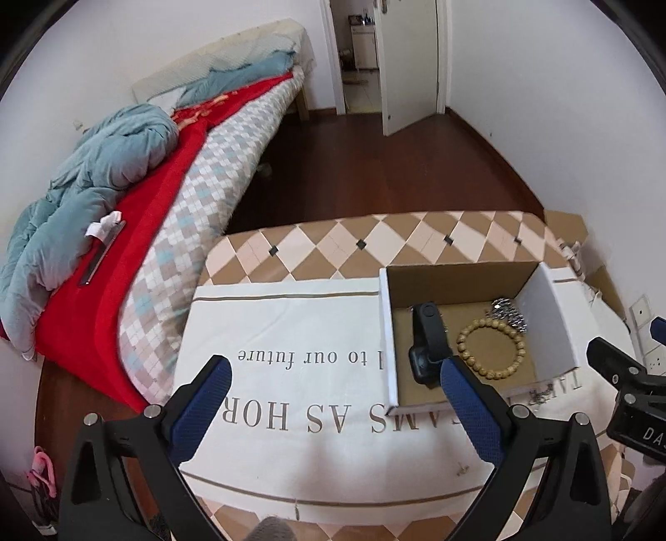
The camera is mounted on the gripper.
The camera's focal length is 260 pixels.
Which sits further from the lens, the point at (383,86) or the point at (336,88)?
the point at (336,88)

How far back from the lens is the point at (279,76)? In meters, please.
1.139 metres

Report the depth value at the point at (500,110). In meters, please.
0.980 metres

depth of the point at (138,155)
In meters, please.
0.430 metres

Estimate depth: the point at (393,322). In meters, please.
0.266 metres

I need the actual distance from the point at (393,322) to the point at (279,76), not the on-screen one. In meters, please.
1.599 metres

